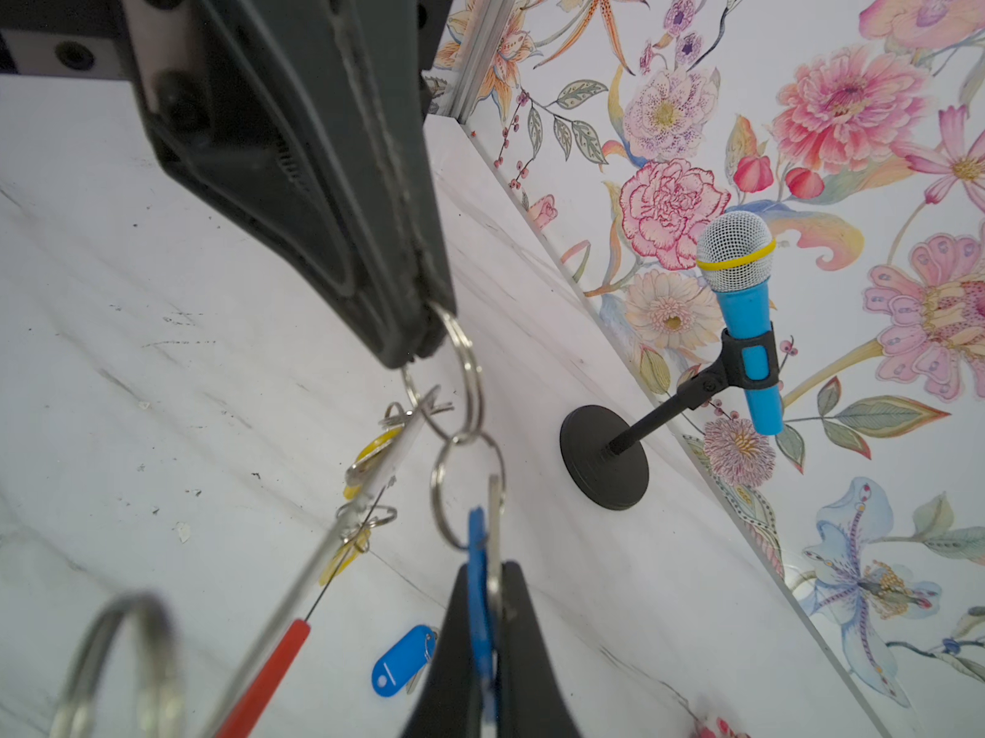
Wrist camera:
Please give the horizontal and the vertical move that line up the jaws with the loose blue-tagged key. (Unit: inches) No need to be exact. left: 2 / down: 9
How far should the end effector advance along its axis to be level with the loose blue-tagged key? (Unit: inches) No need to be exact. 4
